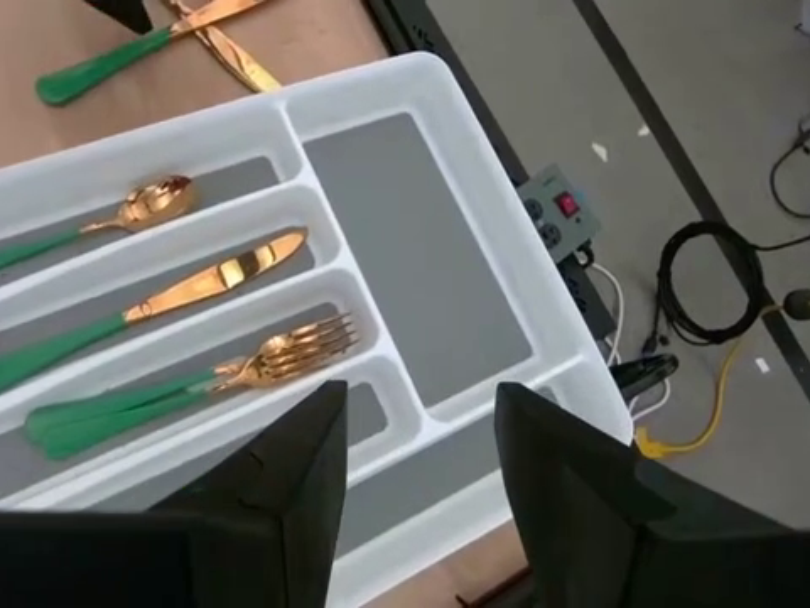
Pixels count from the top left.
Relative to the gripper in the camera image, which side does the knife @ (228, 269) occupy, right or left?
Left
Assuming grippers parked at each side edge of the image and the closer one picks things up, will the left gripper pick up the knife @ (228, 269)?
Yes
